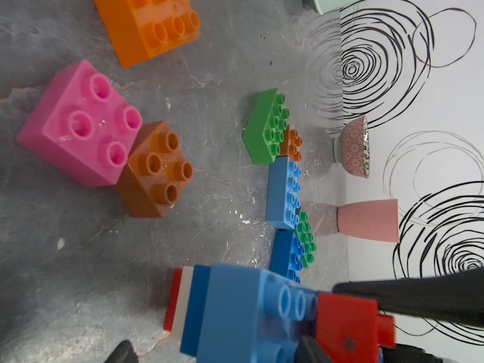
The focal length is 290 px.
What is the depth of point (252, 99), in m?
0.265
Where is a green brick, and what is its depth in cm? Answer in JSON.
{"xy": [270, 114], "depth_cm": 25.3}
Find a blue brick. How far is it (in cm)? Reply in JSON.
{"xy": [261, 310], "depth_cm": 9.2}
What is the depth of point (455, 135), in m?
0.624
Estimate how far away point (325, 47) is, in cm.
56.2
